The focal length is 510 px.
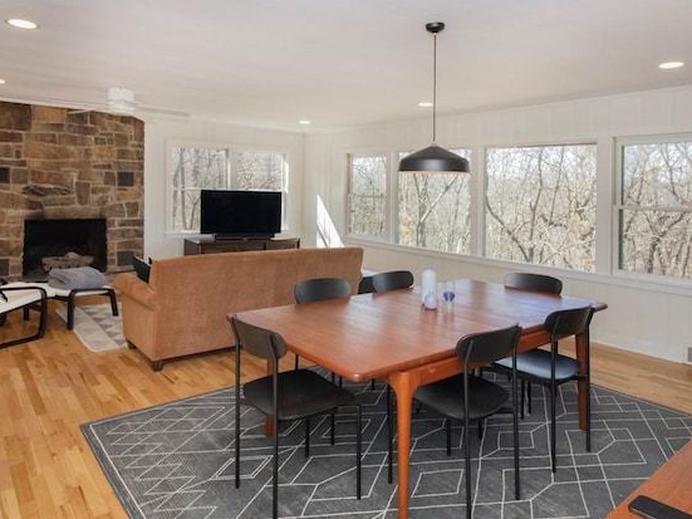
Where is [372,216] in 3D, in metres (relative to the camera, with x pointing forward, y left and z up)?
(7.87, -0.40, 0.65)

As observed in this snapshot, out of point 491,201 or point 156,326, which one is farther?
point 491,201

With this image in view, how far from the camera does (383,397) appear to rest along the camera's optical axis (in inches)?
144

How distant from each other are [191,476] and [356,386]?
1.55 metres

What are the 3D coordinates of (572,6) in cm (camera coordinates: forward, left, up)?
(271, -118, 132)

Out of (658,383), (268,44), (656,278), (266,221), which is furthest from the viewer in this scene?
(266,221)

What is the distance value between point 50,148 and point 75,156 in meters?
0.30

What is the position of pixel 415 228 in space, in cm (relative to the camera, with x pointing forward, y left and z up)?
(725, -97, 44)

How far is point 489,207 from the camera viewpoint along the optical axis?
6.25 meters

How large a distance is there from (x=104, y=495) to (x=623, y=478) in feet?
8.49

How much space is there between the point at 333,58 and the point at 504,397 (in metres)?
2.62

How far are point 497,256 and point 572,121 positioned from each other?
1.71 metres

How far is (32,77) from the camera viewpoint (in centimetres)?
466

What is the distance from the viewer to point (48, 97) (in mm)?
5681

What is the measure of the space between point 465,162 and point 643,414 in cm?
205

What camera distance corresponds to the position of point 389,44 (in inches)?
134

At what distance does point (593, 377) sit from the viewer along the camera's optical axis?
13.7 ft

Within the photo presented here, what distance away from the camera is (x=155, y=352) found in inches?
160

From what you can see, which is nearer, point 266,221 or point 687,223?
point 687,223

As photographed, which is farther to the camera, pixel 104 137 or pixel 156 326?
pixel 104 137

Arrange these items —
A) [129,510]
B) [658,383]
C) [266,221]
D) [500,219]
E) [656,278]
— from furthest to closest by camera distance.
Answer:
[266,221] → [500,219] → [656,278] → [658,383] → [129,510]

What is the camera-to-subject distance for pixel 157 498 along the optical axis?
2.40 metres

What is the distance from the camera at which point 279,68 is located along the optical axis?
4.11 m
